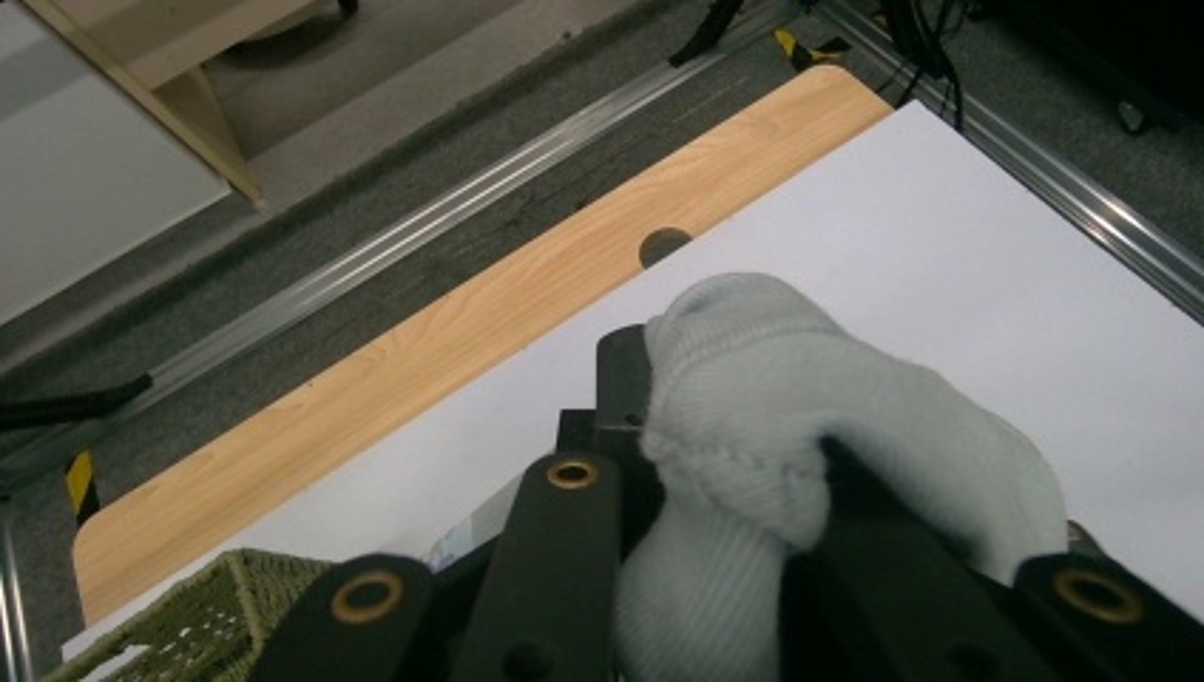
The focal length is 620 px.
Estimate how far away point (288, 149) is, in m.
1.428
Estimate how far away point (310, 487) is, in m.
0.473
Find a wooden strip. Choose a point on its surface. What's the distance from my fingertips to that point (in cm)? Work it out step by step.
Where the fingertips would meet: pixel (654, 382), depth ~ 11.4 cm
Wooden strip: pixel (427, 370), depth ~ 51.8 cm
Forward = object depth - fingertip depth = 51.8 - 11.4 = 40.4 cm
Right of the fingertips ~ -15.7 cm
Down from the fingertips ~ 1.7 cm
Straight-line distance = sqrt(forward**2 + right**2 + down**2) = sqrt(40.4**2 + (-15.7)**2 + 1.7**2) = 43.4 cm
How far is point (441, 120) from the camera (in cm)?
140.6
